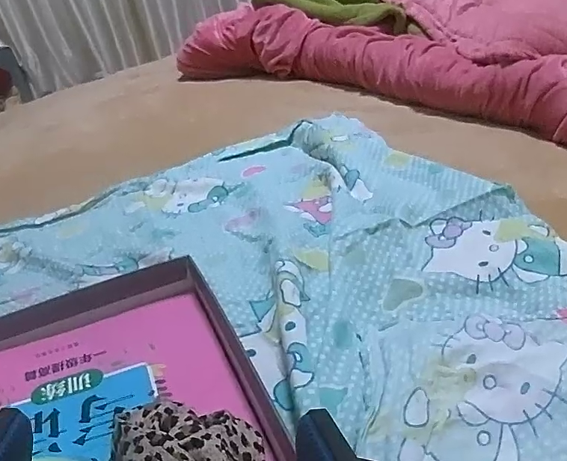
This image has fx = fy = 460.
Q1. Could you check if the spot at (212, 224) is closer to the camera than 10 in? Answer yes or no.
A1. No.

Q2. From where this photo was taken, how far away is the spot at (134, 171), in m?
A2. 0.606

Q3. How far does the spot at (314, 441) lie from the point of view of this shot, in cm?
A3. 9.8

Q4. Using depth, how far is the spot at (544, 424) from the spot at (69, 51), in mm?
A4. 2888

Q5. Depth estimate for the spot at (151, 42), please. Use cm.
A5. 265.5

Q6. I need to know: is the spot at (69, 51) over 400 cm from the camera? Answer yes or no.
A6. No.

